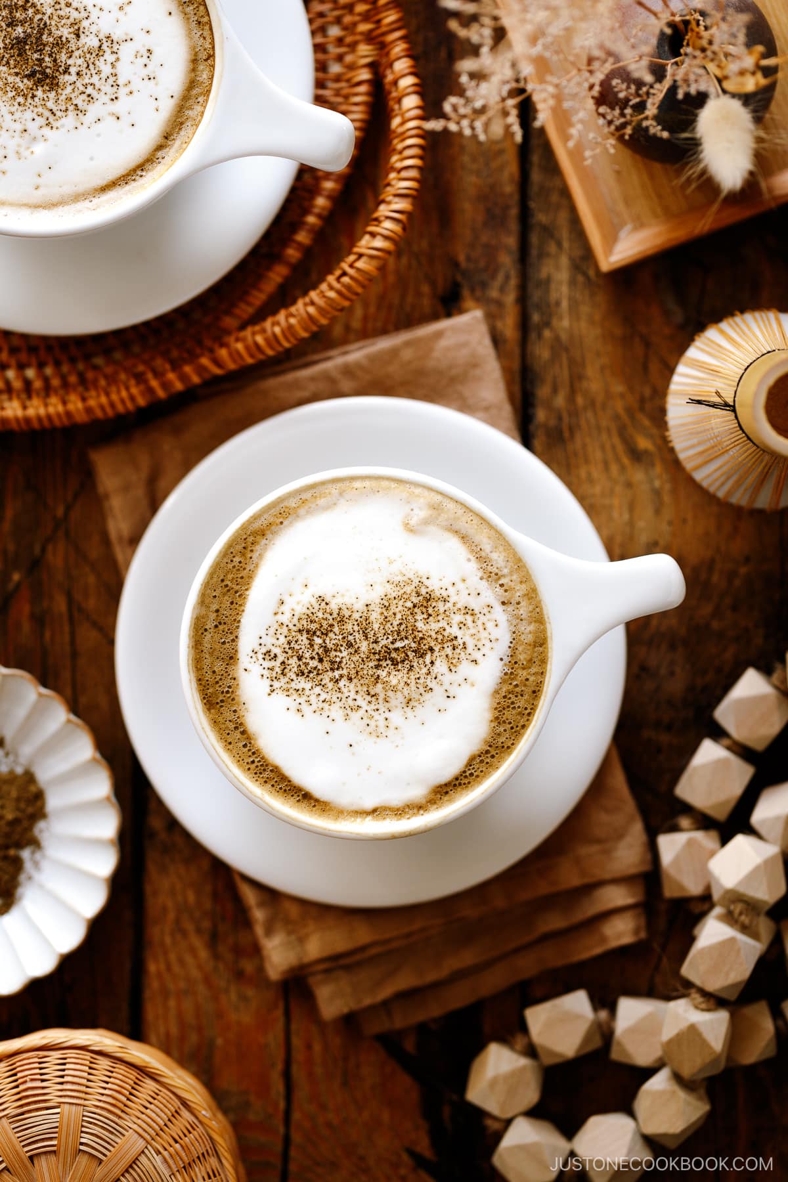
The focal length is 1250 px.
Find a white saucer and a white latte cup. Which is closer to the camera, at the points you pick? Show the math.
White saucer: at (165, 700), depth ≈ 37.6 cm
White latte cup: at (566, 624), depth ≈ 33.5 cm
Comparison: 33.5 < 37.6
Answer: white latte cup
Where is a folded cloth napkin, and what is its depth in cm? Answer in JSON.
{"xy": [499, 909], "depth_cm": 41.1}
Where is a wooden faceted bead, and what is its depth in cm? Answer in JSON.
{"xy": [564, 1028], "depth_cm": 41.0}
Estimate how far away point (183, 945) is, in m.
0.428
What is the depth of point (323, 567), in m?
0.344
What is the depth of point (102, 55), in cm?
33.6
